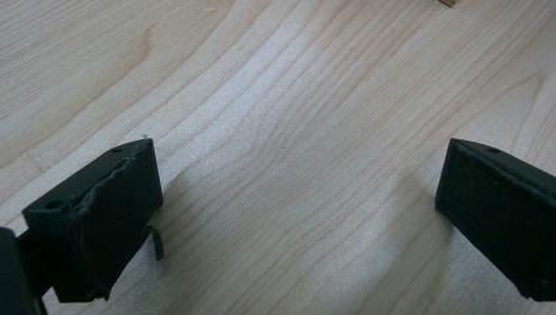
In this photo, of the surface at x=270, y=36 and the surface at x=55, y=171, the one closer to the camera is the surface at x=55, y=171.
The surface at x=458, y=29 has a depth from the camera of 12.5 cm.
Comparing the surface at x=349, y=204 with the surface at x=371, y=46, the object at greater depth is the surface at x=371, y=46.
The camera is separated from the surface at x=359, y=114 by 10.8 cm.
